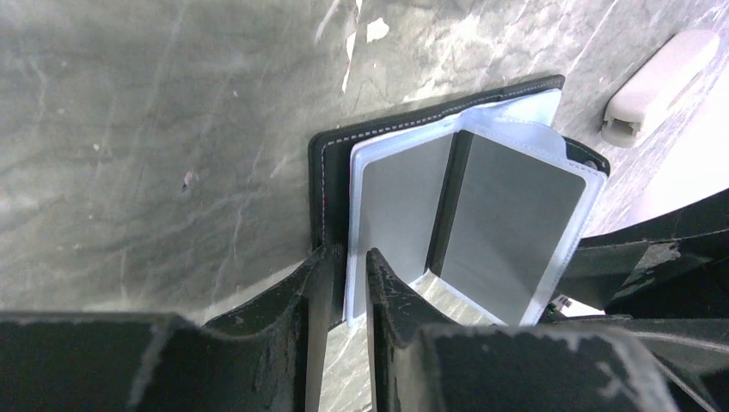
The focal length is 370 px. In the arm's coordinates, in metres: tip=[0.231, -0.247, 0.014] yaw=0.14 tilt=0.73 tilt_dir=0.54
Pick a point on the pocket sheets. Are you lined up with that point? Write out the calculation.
Pocket sheets: pixel (404, 197)
Where the gripper would land if it went straight down: (347, 250)
Error right in the image: about 0.030 m
Error up in the image: about 0.013 m
Image right, in the arm's axes = (cos(yaw), sin(yaw)) = (cos(0.14), sin(0.14)) = (0.990, 0.140)
Image up, in the arm's axes = (-sin(yaw), cos(yaw)) = (-0.140, 0.990)
Move = error right * image right + error up * image up = 0.030 * (0.990, 0.140) + 0.013 * (-0.140, 0.990) = (0.028, 0.017) m
Target = tip + move = (0.231, -0.247) + (0.028, 0.017) = (0.259, -0.230) m
Distance to move = sqrt(0.028^2 + 0.017^2) = 0.033 m
Lined up (within 0.02 m)? 0.033 >= 0.02, so no
